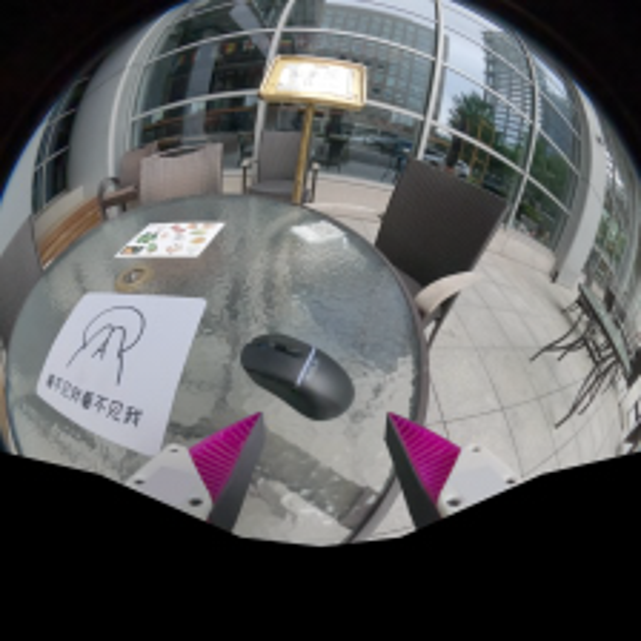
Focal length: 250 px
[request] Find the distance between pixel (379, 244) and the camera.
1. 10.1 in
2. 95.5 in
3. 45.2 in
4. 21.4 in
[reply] 3. 45.2 in
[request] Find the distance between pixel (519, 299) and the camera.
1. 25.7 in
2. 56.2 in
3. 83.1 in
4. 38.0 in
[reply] 3. 83.1 in
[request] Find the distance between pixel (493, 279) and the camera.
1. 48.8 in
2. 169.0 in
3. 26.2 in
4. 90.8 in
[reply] 4. 90.8 in
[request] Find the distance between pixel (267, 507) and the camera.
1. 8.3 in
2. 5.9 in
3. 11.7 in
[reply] 2. 5.9 in
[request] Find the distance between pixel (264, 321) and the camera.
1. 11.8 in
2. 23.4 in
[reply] 1. 11.8 in
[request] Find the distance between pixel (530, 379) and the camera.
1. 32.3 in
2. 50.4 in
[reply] 2. 50.4 in
